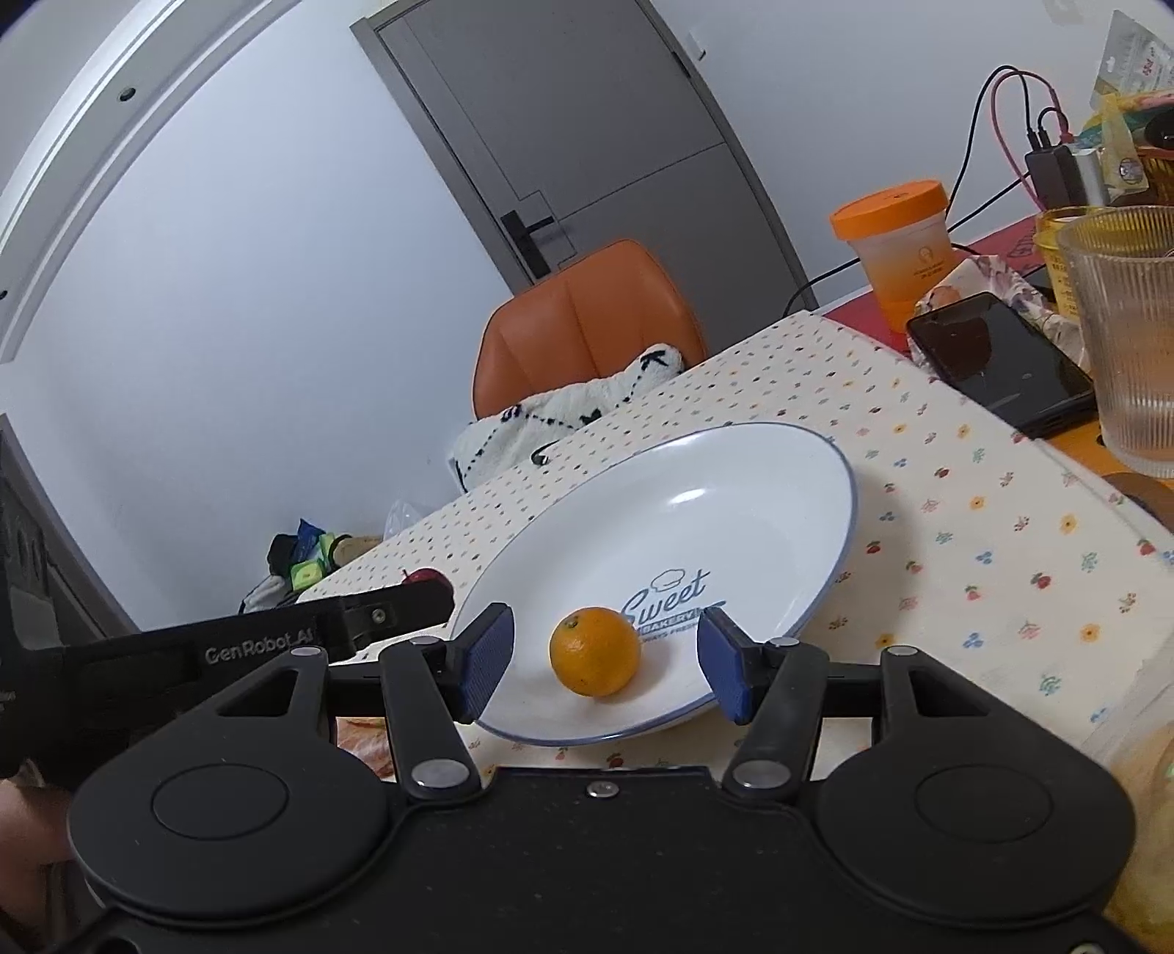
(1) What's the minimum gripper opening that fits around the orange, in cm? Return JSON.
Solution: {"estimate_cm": 3.9}
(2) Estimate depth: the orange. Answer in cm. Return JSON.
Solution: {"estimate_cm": 21.2}
